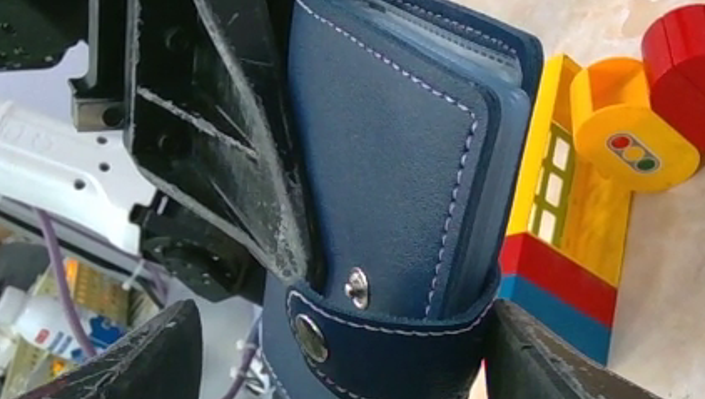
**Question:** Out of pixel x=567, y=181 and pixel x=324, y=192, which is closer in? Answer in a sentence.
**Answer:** That would be pixel x=324, y=192.

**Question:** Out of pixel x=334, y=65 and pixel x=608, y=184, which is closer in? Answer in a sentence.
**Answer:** That would be pixel x=334, y=65.

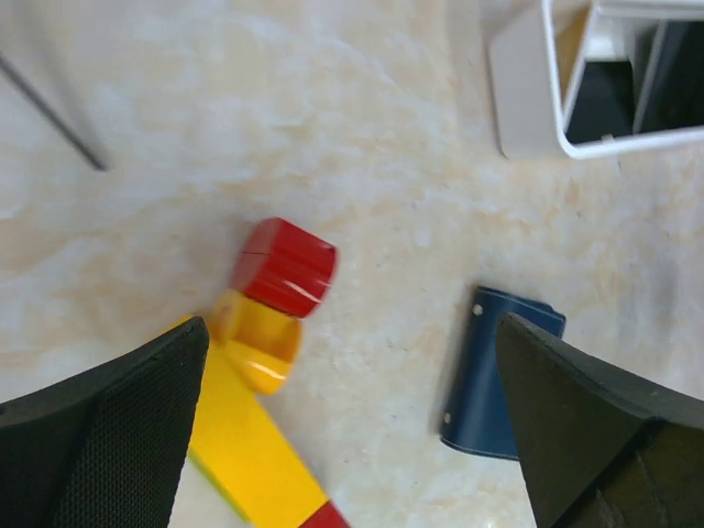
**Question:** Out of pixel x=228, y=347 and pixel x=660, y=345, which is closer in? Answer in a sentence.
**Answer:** That would be pixel x=228, y=347.

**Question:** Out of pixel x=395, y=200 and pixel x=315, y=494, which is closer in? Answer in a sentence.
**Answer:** That would be pixel x=315, y=494.

